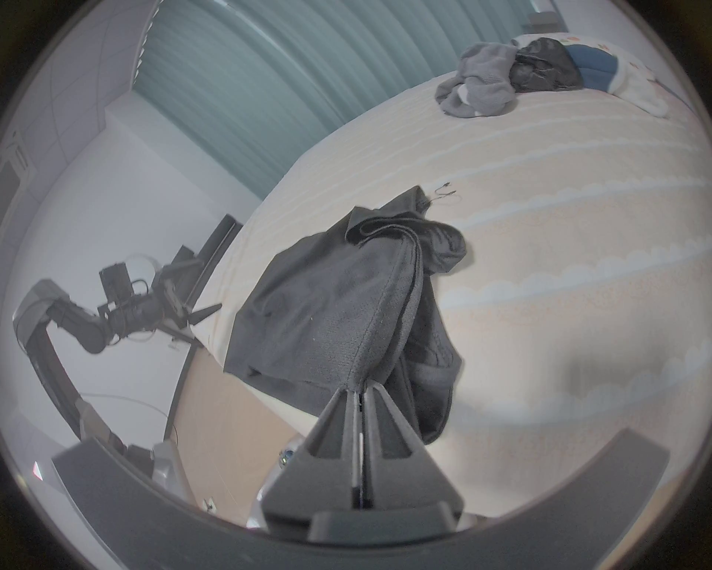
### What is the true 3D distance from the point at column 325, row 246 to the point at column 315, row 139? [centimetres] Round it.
~182 centimetres

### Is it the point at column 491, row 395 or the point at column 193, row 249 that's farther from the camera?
the point at column 193, row 249

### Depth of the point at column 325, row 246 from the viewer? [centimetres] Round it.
~22 centimetres

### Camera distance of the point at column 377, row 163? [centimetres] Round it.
~33 centimetres

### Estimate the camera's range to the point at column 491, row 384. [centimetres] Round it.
~9 centimetres

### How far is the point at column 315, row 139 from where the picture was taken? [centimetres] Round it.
~147 centimetres

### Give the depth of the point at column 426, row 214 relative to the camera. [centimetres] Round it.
~19 centimetres

